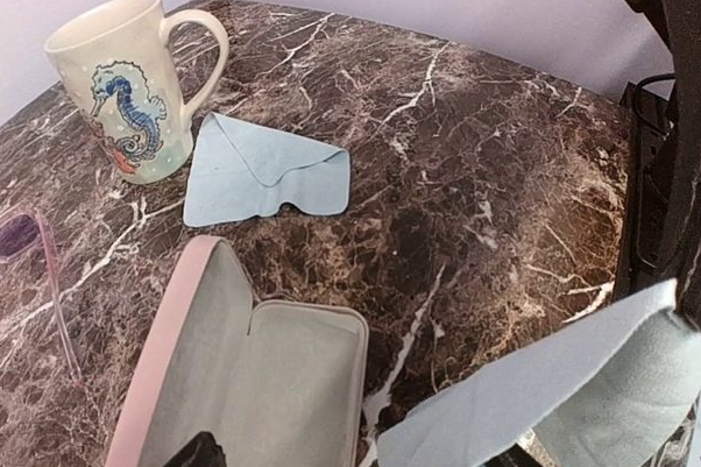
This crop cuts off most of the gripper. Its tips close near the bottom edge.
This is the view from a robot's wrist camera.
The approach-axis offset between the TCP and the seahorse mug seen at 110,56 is 18 centimeters.
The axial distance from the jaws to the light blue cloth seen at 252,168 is 24 centimeters.
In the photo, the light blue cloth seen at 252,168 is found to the left of the gripper.
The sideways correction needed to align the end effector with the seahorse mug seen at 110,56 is 15 centimeters left.
